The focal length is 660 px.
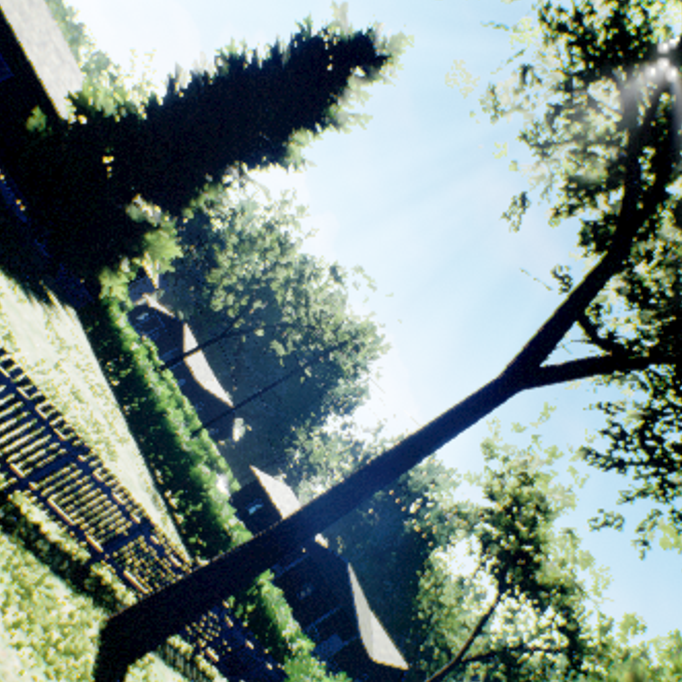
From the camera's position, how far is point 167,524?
23.1m

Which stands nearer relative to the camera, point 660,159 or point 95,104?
point 660,159

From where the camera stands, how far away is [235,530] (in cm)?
2512

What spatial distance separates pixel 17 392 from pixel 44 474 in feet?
5.33

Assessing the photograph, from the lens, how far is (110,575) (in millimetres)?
12270

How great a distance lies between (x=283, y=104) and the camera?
3042 cm

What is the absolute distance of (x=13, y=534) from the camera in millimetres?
8733

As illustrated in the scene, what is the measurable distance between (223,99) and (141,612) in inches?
954

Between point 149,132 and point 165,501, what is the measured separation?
1592cm

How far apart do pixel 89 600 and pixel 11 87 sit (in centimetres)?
2642

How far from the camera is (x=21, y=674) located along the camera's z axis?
678cm

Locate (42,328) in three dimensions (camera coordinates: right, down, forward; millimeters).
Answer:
(-10032, -381, 21454)

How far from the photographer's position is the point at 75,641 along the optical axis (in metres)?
8.66

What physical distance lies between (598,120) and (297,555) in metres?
46.7

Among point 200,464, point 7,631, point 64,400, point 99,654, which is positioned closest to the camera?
point 7,631

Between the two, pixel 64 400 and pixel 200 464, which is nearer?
pixel 64 400

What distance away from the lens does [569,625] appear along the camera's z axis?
38610 millimetres

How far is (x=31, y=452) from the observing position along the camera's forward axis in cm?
933

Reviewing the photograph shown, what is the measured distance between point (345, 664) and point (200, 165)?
3864cm

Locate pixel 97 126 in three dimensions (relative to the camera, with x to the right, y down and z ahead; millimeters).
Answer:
(-10554, -9152, 28287)

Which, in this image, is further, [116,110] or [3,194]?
[3,194]

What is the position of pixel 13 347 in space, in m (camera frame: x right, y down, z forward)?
(-7.99, 0.17, 15.52)

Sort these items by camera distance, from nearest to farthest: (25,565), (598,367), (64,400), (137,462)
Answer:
(25,565) < (598,367) < (64,400) < (137,462)
